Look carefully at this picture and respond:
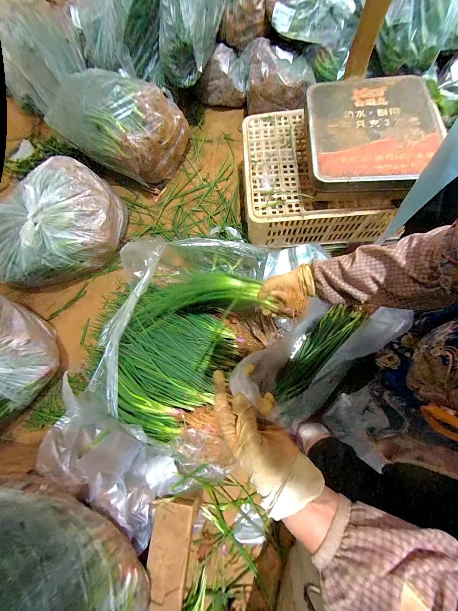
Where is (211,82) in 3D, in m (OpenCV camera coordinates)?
(-0.072, -0.902, 0.863)

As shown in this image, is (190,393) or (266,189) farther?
(266,189)

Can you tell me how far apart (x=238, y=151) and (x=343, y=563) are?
1082 mm

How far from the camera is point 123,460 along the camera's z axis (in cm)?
54.2

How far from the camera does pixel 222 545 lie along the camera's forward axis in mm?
551

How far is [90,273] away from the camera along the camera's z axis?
29.86 inches

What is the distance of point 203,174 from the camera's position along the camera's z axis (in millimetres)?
861

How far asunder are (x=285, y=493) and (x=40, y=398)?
82.3 centimetres

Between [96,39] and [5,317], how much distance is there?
1.02 m

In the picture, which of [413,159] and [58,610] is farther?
[413,159]

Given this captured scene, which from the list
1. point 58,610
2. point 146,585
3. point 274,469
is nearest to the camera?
point 274,469

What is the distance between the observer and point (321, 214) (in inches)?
22.95

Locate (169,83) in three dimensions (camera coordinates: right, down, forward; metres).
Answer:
(-0.227, -0.848, 0.815)

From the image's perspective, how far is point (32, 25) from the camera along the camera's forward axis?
76.7 cm

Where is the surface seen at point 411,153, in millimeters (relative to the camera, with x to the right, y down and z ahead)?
(422, -350, 491)

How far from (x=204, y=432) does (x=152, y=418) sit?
0.12 metres

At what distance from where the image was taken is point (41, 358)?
619mm

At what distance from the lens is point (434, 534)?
19.5cm

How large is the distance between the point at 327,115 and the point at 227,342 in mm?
647

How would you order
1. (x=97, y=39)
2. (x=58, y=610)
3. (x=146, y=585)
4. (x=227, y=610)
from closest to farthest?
(x=58, y=610) < (x=146, y=585) < (x=227, y=610) < (x=97, y=39)

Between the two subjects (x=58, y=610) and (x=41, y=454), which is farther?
(x=41, y=454)

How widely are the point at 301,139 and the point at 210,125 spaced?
47.4cm

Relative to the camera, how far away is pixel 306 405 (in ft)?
1.81
